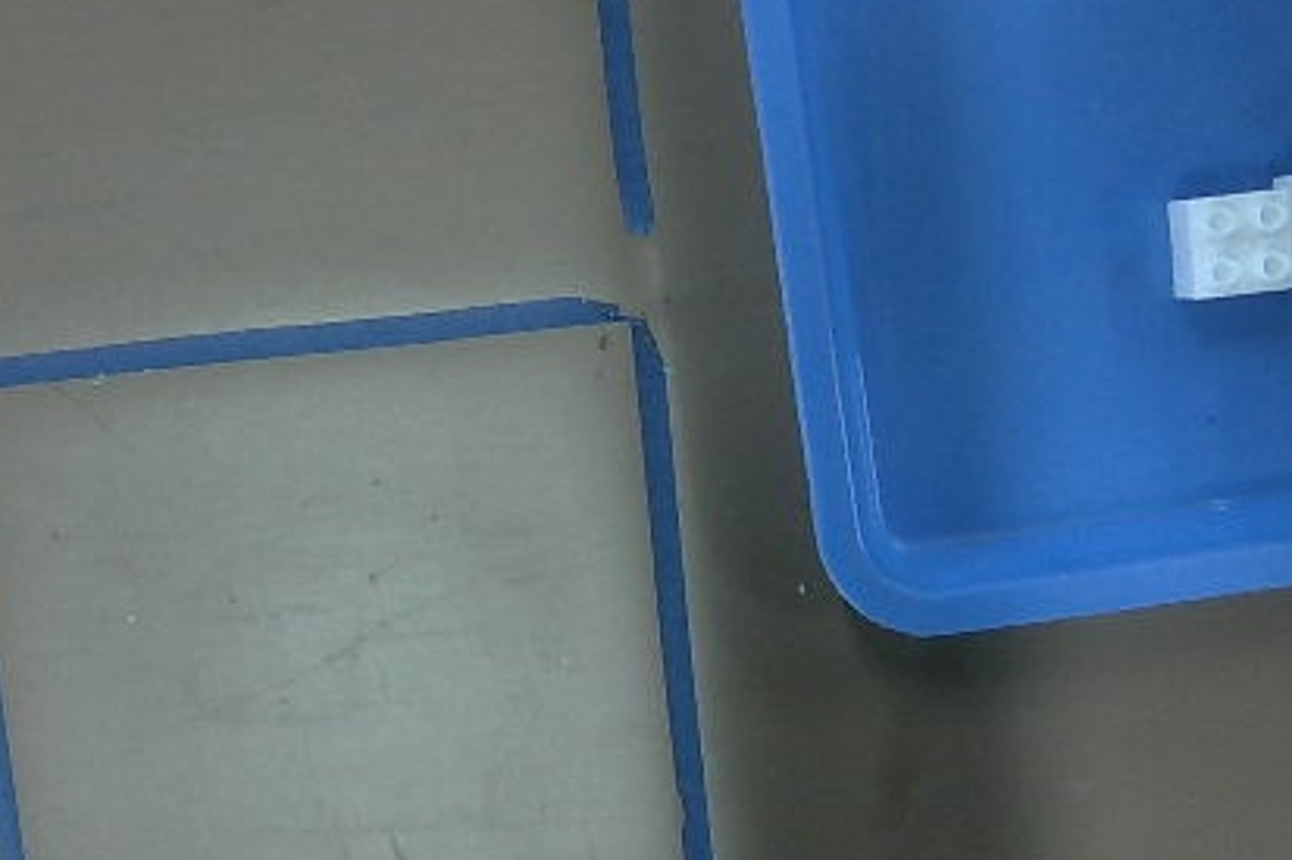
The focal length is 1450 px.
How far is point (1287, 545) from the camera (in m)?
0.462
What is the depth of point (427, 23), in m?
0.476
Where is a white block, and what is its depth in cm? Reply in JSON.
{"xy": [1227, 239], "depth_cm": 46.1}
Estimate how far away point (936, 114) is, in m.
0.475
